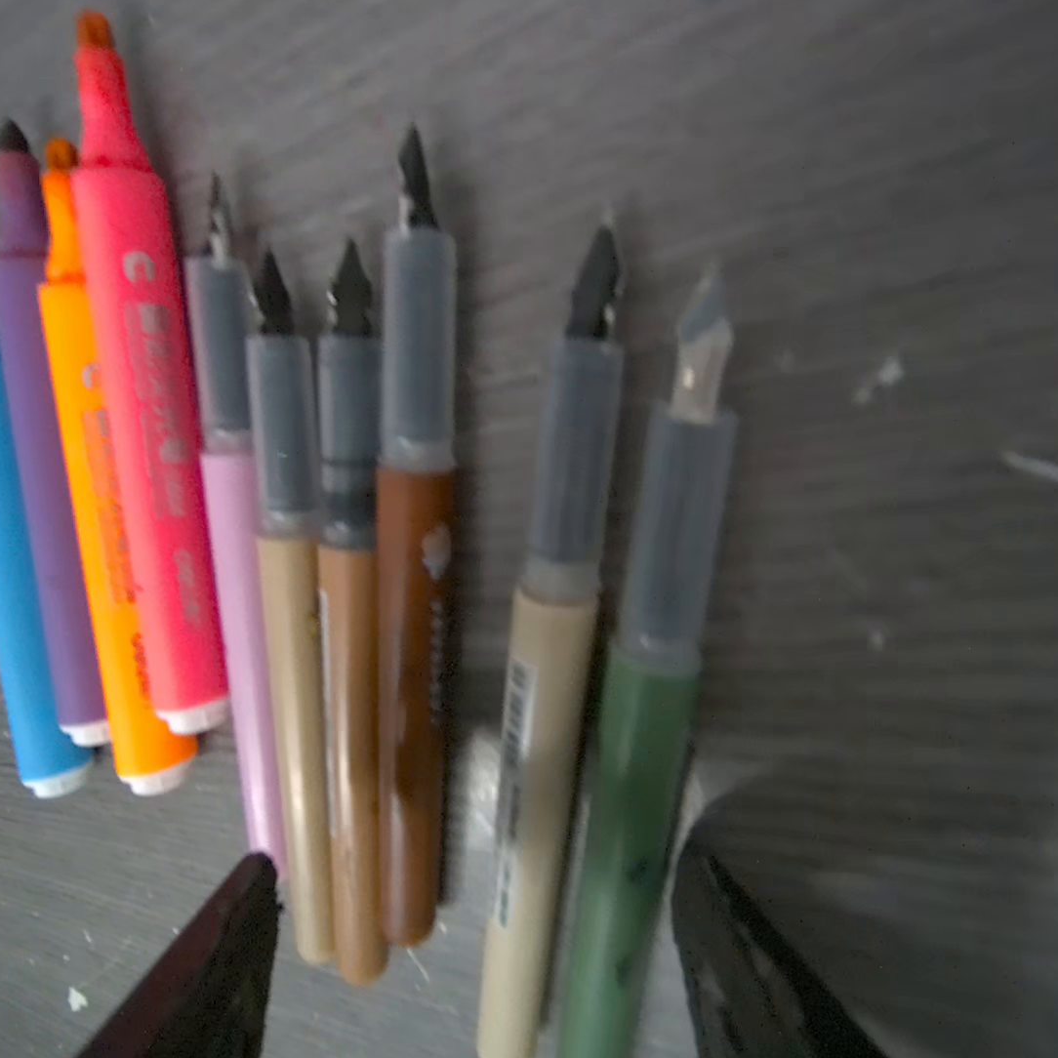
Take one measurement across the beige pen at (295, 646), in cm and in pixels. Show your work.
Real span ≈ 12.1 cm
Edge pixels: (273, 255), (313, 964)
Span in pixels = √((313 − 273)² + (964 − 255)²) = 710 px
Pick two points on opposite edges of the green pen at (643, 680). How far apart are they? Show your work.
Real span ≈ 1.2 cm
Edge pixels: (605, 674), (697, 689)
Span in pixels = √((697 − 605)² + (689 − 674)²) = 93 px
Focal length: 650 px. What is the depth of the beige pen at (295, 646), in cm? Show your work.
Distance from the camera = focal length × real span / span in pixels = 650 × 12.1 / 710 = 11.1 cm
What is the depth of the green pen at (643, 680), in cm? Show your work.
Distance from the camera = focal length × real span / span in pixels = 650 × 1.2 / 93 = 8.4 cm
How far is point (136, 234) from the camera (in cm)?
11.4
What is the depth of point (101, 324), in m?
0.116
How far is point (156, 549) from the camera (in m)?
0.120
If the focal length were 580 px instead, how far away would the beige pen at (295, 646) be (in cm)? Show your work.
Distance from the camera = focal length × real span / span in pixels = 580 × 12.1 / 710 = 9.9 cm
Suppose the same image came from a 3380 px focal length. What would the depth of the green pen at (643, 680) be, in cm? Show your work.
Distance from the camera = focal length × real span / span in pixels = 3380 × 1.2 / 93 = 43.6 cm
